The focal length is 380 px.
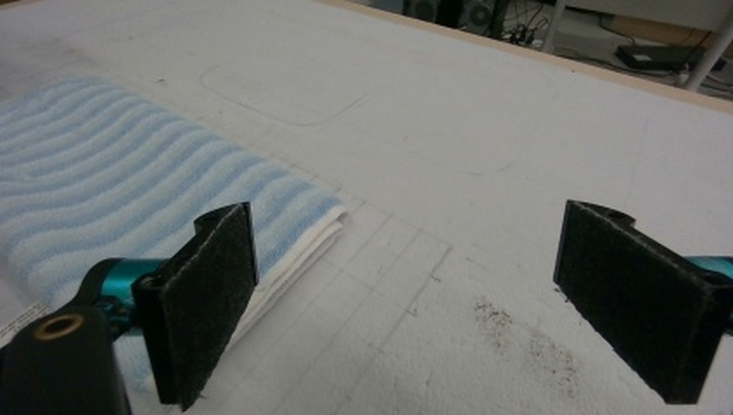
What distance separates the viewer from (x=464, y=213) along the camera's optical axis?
0.22 meters

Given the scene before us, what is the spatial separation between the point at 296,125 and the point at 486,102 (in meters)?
0.16

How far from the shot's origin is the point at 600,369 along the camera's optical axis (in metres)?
0.16

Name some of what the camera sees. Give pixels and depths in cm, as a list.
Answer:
- towel [111,192]: 23.0 cm

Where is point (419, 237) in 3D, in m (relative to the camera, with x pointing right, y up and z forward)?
(0.030, -0.017, 0.209)

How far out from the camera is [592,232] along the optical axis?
8.7cm

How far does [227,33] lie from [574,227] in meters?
0.42

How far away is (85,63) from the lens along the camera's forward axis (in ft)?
1.17

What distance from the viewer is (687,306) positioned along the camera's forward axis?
63 millimetres

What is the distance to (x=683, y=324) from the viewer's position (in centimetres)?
6.4

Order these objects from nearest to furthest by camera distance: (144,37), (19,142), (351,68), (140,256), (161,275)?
(161,275), (140,256), (19,142), (351,68), (144,37)

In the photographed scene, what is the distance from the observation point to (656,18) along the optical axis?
1.49 metres

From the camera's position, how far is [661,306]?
68 mm

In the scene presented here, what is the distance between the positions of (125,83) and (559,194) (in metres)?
0.36

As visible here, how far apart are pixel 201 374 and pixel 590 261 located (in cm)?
8.9

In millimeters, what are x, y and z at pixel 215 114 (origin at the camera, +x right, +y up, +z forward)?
(-119, 72, 295)

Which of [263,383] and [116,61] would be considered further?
[116,61]

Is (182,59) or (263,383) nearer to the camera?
(263,383)
